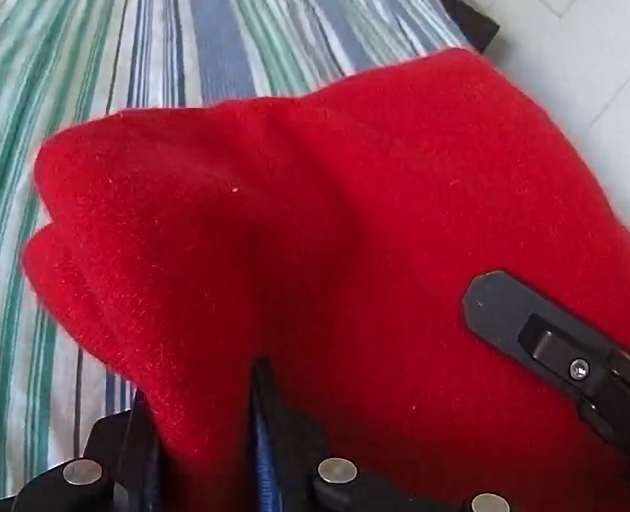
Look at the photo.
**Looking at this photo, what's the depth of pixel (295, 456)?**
It's 8.2 centimetres away.

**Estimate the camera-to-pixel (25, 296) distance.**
Pixel (25, 296) sits about 21.9 centimetres away.

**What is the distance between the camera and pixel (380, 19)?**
Pixel (380, 19) sits about 77.9 centimetres away.

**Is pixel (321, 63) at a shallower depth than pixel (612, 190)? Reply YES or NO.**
YES.

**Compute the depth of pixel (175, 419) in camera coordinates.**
Roughly 8.7 centimetres.

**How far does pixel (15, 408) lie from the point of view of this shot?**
Depth: 18.8 centimetres.

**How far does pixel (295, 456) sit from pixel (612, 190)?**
~154.6 centimetres

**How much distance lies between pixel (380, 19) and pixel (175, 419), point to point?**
82.3 centimetres or so.

